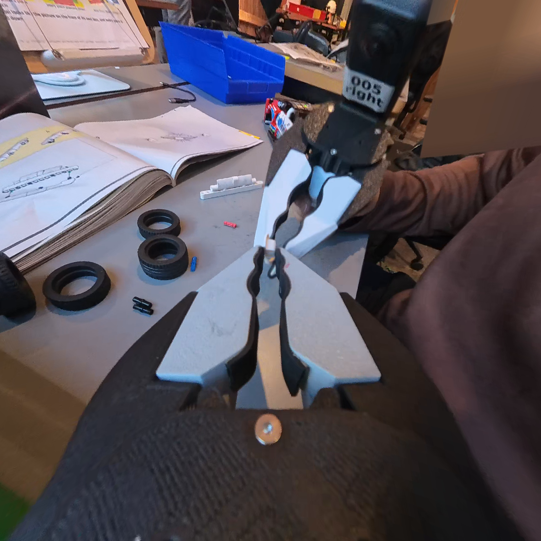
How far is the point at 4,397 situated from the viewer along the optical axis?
0.143 metres

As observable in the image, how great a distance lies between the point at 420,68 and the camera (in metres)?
2.114

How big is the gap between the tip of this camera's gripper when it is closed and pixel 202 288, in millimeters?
66

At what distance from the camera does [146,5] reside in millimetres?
1541

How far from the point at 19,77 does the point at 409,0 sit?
1.453 ft

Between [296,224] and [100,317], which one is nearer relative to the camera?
[100,317]

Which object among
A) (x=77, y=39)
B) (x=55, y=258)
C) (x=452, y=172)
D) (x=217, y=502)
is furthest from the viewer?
(x=77, y=39)

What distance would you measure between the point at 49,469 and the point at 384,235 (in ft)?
3.246

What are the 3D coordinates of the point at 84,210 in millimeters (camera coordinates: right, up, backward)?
(-183, 59, -223)

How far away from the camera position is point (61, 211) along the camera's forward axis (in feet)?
0.713

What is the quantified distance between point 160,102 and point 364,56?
53.8cm

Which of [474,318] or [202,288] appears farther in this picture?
[474,318]

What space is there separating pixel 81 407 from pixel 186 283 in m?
0.114

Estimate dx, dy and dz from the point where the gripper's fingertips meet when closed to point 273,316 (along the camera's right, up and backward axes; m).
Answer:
(0.003, -0.059, -0.065)

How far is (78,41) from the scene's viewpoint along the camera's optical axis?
38.7cm

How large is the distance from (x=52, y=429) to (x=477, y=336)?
30.3 centimetres

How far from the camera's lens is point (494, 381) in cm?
15.4

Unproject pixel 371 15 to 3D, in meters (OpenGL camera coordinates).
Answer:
(0.055, 0.138, -0.123)

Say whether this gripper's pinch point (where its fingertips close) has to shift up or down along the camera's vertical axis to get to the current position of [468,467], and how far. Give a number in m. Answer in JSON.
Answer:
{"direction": "down", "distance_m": 0.056}

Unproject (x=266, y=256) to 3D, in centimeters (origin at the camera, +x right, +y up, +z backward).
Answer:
(-0.3, 0.9, -15.0)

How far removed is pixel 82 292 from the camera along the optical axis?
0.644 feet

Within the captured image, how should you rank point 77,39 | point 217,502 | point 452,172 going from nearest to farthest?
point 217,502
point 452,172
point 77,39

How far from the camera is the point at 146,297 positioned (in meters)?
0.205

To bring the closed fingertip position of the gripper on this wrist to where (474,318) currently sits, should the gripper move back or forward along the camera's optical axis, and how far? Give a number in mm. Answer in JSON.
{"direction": "forward", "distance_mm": 37}

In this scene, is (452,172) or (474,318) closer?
(474,318)

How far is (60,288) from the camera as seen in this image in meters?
0.192

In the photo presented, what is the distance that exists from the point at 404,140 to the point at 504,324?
12.138ft
